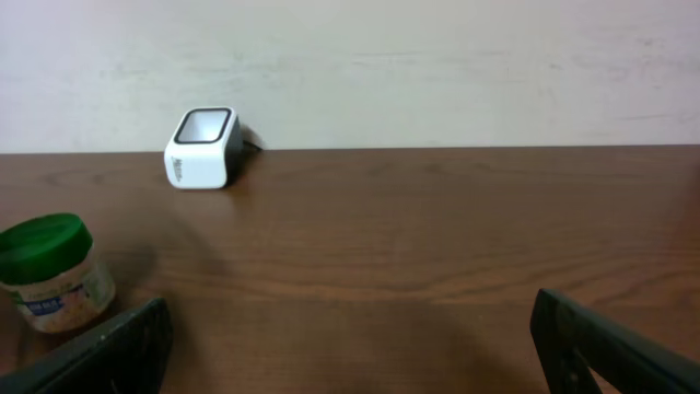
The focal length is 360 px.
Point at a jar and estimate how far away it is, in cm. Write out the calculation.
Pixel: (57, 282)
Endpoints: (27, 221), (77, 327)
Apparent size = sqrt((77 - 27)**2 + (327 - 221)**2) = 117 px
Real size ~ 9.9 cm
Distance = focal length * real size / apparent size = 360 * 9.9 / 117 = 30.5 cm
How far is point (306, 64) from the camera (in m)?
0.549
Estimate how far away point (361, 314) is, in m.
0.304
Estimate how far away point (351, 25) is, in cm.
51.6
